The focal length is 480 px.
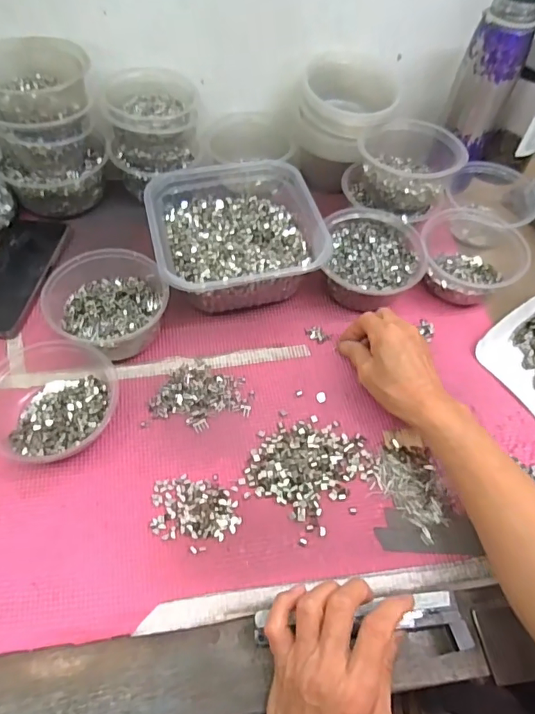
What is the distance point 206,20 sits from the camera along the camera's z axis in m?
0.569

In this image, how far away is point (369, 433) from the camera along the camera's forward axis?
452mm

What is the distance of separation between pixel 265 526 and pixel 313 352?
0.598ft

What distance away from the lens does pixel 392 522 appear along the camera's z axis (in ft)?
1.344

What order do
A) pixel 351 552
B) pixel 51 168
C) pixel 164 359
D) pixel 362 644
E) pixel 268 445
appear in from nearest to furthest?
pixel 362 644
pixel 351 552
pixel 268 445
pixel 164 359
pixel 51 168

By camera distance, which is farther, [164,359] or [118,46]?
[118,46]

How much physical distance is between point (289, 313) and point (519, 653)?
0.357m

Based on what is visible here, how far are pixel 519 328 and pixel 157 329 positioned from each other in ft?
1.258

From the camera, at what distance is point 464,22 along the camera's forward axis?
569mm

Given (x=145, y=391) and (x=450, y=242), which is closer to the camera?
(x=145, y=391)

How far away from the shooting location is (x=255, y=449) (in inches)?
17.19

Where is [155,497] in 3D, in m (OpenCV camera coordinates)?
(-0.095, 0.119, 0.410)

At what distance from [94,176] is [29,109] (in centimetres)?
9.2

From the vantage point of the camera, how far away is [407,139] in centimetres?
64.5

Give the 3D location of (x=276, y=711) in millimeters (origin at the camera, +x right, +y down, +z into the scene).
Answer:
(6, 243, 332)

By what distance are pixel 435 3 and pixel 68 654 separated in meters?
0.744

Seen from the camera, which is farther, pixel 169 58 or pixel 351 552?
pixel 169 58

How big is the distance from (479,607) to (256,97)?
613 mm

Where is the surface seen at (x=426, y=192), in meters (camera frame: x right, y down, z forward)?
(0.174, -0.180, 0.530)

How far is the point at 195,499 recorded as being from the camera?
0.409 m

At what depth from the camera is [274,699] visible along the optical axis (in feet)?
1.102

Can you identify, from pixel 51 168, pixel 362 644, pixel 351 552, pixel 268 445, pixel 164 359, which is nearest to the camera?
pixel 362 644

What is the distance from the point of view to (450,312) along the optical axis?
1.752ft
